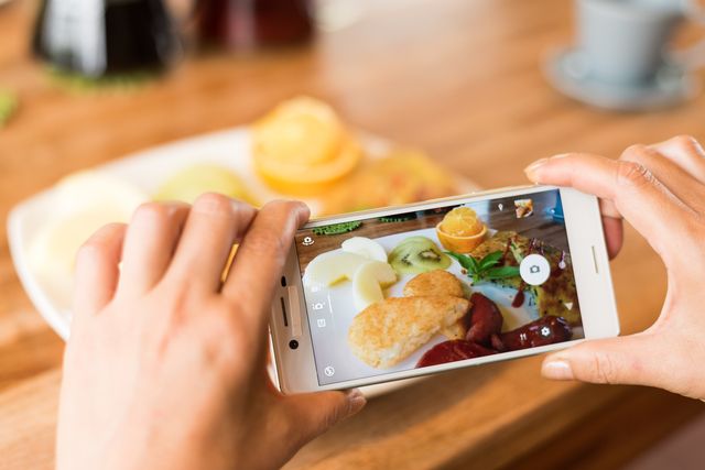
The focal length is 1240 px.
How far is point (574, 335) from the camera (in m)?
0.580
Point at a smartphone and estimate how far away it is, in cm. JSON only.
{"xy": [442, 288], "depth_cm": 57.5}
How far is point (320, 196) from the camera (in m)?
0.797
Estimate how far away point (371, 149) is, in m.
0.832
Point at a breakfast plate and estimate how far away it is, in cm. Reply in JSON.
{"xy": [140, 183], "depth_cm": 78.5}
